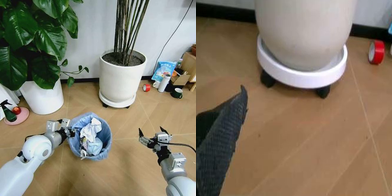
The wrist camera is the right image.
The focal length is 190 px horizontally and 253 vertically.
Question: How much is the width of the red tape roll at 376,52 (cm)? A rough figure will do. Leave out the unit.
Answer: 8

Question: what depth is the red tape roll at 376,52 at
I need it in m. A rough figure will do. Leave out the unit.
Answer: 0.96

